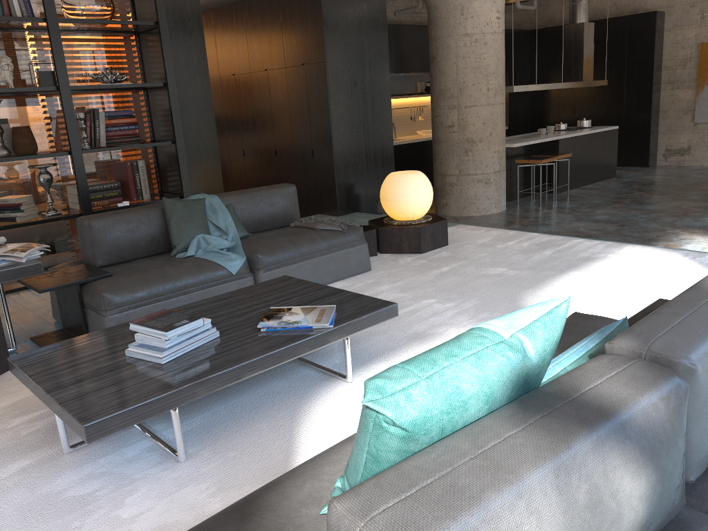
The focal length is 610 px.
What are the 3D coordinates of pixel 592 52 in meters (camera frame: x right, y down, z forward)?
(4.25, -3.81, 10.95)

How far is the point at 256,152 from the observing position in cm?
803

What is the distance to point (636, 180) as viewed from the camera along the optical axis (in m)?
11.0

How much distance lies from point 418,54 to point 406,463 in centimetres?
1133

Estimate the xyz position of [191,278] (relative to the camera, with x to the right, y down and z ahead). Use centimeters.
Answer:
(-98, 8, 370)

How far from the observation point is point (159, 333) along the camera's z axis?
8.14 feet

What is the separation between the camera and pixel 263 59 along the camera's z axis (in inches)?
295

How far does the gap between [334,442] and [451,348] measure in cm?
128

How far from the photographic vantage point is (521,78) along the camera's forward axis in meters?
13.9

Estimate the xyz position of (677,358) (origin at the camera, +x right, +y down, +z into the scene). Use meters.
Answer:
(0.71, 0.20, 1.35)

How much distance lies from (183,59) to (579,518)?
5.40 metres

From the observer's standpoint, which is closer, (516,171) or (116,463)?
(116,463)

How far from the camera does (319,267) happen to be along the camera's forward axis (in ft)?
14.3

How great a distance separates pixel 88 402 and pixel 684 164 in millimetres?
13143

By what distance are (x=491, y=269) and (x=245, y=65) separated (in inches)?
189

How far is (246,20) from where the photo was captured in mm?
7554

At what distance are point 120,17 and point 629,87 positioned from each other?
413 inches

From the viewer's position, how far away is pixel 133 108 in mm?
5898

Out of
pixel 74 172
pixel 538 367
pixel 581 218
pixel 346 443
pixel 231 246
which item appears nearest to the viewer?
pixel 538 367

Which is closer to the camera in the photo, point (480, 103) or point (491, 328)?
point (491, 328)

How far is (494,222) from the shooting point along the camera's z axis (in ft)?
27.4

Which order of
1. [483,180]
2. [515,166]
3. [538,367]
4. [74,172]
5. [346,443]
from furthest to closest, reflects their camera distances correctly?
[515,166], [483,180], [74,172], [346,443], [538,367]

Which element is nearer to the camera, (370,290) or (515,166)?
(370,290)
